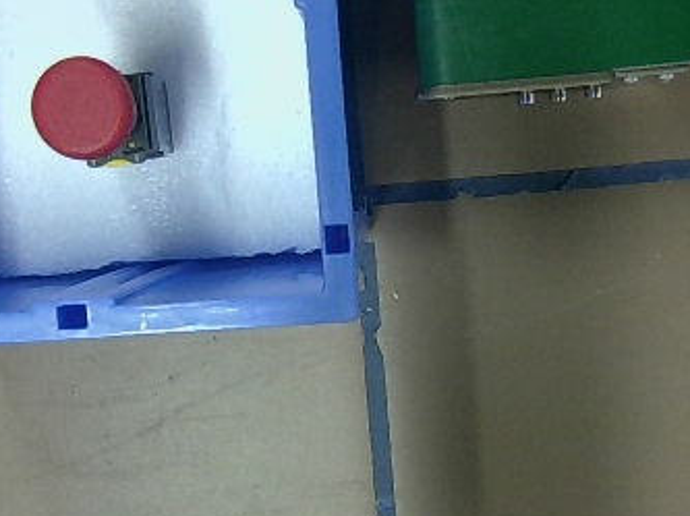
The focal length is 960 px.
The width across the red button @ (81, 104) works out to 3.9 centimeters.
